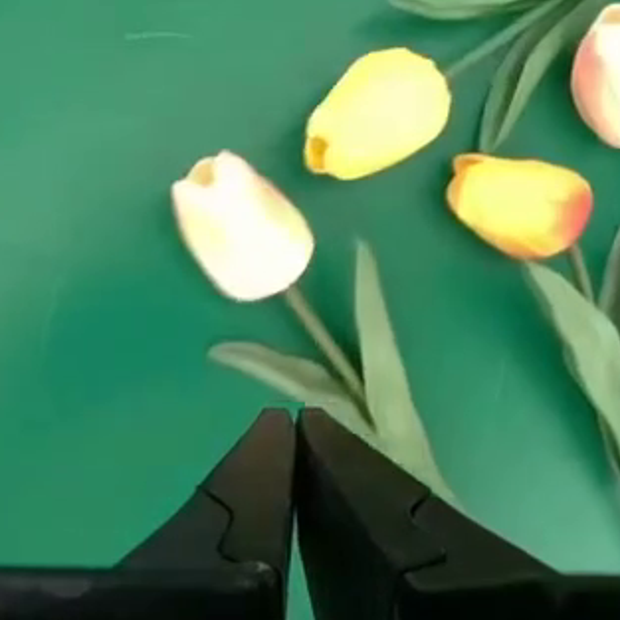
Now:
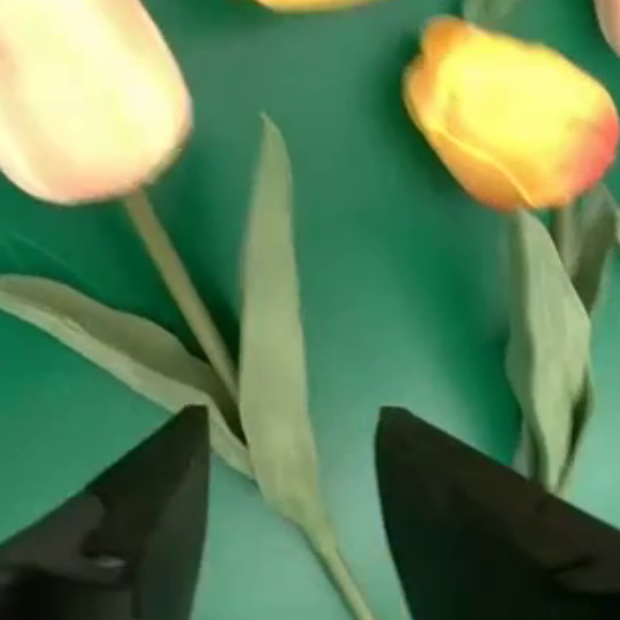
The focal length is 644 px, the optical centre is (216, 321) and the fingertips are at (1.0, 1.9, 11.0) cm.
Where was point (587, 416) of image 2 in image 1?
out of view
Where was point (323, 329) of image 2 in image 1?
[424, 354]
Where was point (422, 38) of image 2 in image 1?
[453, 167]
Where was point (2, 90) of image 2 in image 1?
[218, 251]
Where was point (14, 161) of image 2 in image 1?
[225, 285]
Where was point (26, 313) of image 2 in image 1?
[236, 363]
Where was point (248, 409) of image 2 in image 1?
[373, 407]
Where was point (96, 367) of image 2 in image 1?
[279, 390]
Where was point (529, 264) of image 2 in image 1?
[547, 295]
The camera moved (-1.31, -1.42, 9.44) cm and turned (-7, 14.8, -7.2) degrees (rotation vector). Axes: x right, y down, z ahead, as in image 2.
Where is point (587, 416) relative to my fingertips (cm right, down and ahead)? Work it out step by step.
In image 1: out of view, so can't triangulate
Depth ≈ 17.5 cm
Right of the camera = (x - centre x) · depth / focal length = (587 - 216) · 17.5 / 644 = 10.1 cm
Down from the camera = (y - centre y) · depth / focal length = (416 - 321) · 17.5 / 644 = 2.6 cm
From the fingertips = (right, down, depth) - fingertips = (10.1, 2.6, 17.5) - (1.0, 1.9, 11.0) = (9.1, 0.7, 6.5) cm
Between the fingers? no
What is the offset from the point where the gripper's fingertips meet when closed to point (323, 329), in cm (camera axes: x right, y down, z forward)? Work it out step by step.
In image 1: (424, 354)
Lens distortion: small
With the camera's turn undone = (424, 354) rotated by (7, -14.8, 7.2) degrees = (250, 290)
Parallax in x = 250 - 323 = -73 px
Pixels from centre = 250 - 216 = 34 px
Depth = (focal length · move right - pixels from centre · move ahead) / parallax = (644 · (-1.31) - 34 · 9.44) / (-73) = (-843.64 - 320.96) / (-73) = -1164.6 / (-73) = 16.0 cm
Right of the camera = (x - centre x) · depth / focal length = (323 - 216) · 16.0 / 644 = 2.7 cm
Down from the camera = (y - centre y) · depth / focal length = (329 - 321) · 16.0 / 644 = 0.2 cm
From the fingertips = (right, down, depth) - fingertips = (2.7, 0.2, 16.0) - (1.0, 1.9, 11.0) = (1.7, -1.7, 5.0) cm
Between the fingers? no
